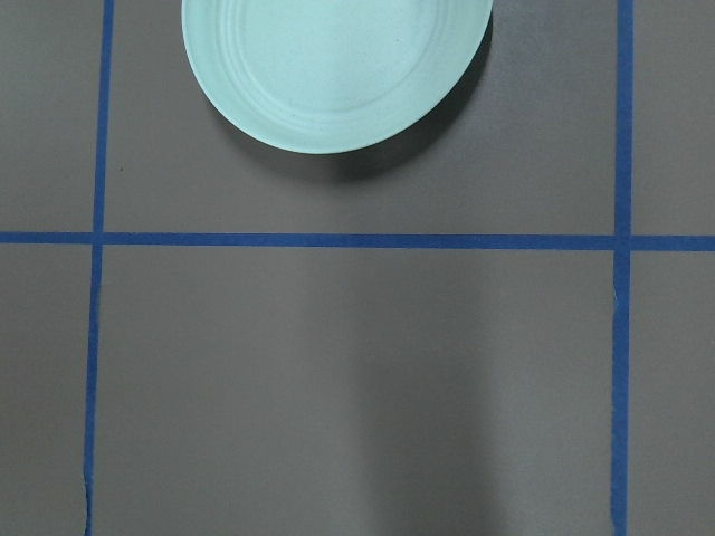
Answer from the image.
viewer distance to pixel column 44, row 460 - 0.446 metres.
less depth (pixel column 657, row 140 vs pixel column 43, row 338) - Pixel column 657, row 140.
camera depth of pixel column 559, row 515 - 0.351 metres.
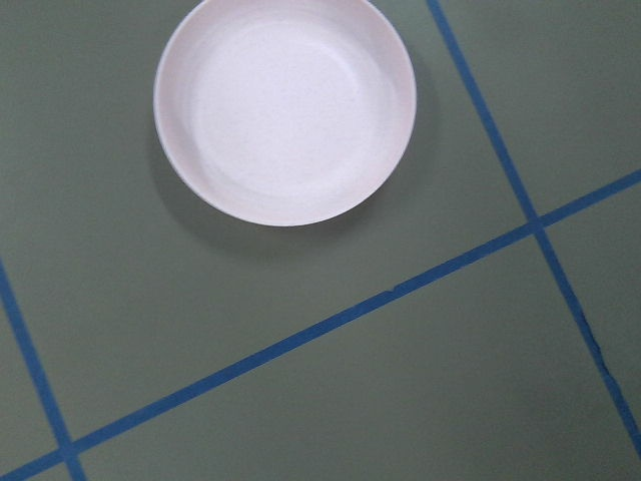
viewer distance to pixel column 34, row 448 - 0.345 metres.
camera depth of pixel column 132, row 279 - 0.362 metres.
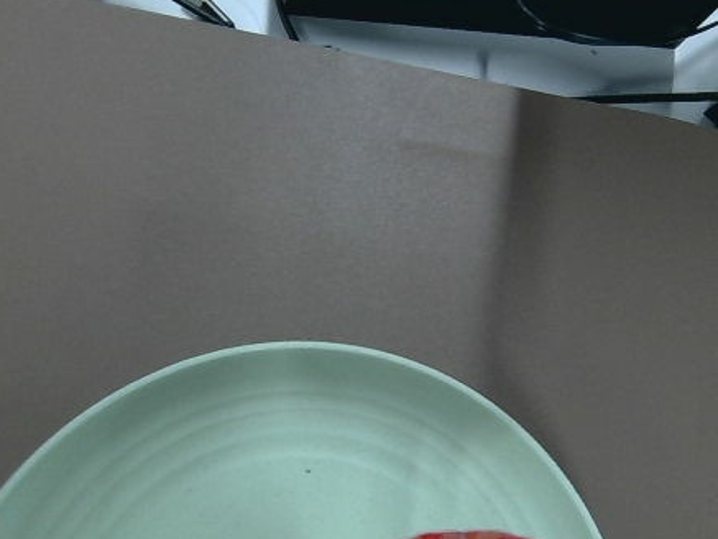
viewer distance to pixel column 189, row 130 - 0.304 metres.
camera depth of pixel column 482, row 293 - 0.301 metres.
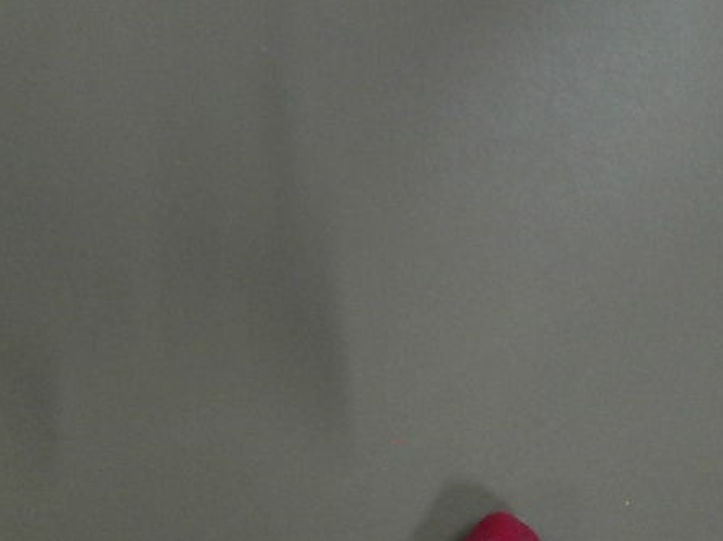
viewer distance to pixel column 520, row 532 - 0.228 metres.
camera depth of pixel column 580, row 416 - 0.248 metres.
